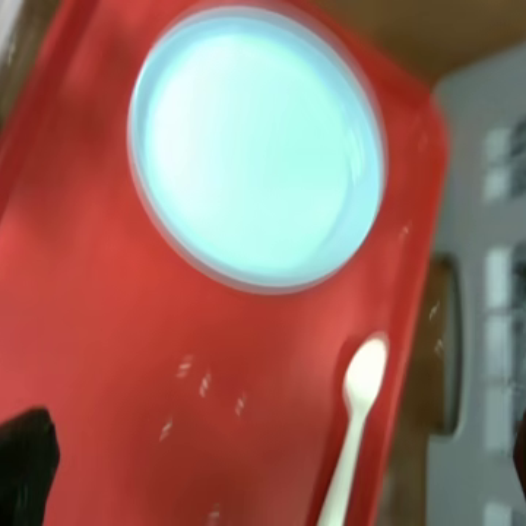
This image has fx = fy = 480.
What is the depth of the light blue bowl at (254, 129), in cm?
30.9
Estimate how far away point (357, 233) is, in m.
0.35
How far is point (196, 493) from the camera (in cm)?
28.8
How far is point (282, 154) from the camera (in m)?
0.34
